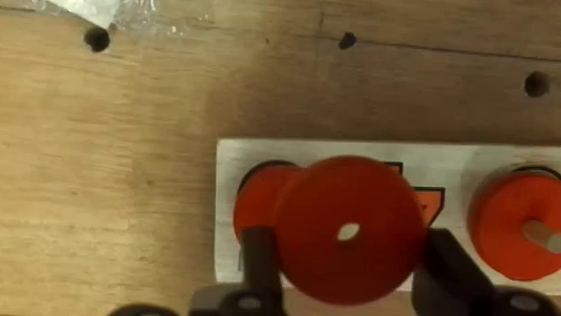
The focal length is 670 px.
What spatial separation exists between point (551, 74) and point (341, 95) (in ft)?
0.246

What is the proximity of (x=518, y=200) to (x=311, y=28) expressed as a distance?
0.301 ft

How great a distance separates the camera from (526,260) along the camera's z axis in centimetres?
23.2

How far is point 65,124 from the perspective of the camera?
0.796 ft

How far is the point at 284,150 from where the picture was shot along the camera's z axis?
0.247 meters

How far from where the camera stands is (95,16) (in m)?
0.224

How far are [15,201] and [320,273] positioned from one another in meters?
0.139

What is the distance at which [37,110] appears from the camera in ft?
0.792

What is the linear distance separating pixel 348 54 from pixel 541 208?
8.3cm

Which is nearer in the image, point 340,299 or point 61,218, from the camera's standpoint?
point 340,299

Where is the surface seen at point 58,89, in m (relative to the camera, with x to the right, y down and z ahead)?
(-0.081, -0.025, 0.241)

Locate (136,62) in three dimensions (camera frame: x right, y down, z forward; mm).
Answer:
(-52, -34, 242)

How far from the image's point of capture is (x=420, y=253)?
0.554 feet

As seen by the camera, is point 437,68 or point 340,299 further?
point 437,68

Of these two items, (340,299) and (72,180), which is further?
(72,180)

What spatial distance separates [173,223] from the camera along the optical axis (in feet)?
0.818

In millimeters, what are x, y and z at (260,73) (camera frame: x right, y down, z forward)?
(-8, -30, 245)

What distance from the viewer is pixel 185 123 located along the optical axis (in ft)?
0.804

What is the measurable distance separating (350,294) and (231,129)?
0.103 metres

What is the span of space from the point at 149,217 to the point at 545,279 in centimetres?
14.8

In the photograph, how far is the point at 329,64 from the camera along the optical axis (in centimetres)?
24.6
